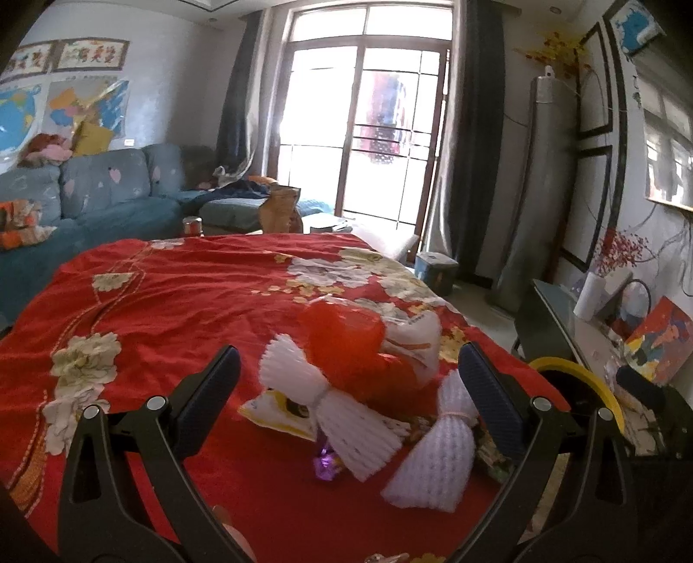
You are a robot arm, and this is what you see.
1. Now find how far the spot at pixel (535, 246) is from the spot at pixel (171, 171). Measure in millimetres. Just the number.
3213
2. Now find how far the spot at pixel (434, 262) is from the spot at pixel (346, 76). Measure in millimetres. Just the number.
1942
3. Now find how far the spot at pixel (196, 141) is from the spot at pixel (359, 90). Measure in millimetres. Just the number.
1935
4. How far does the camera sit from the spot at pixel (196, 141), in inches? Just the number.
97.8
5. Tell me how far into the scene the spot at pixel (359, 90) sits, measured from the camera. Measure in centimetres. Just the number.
206.5
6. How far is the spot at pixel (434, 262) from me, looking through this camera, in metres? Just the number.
1.770
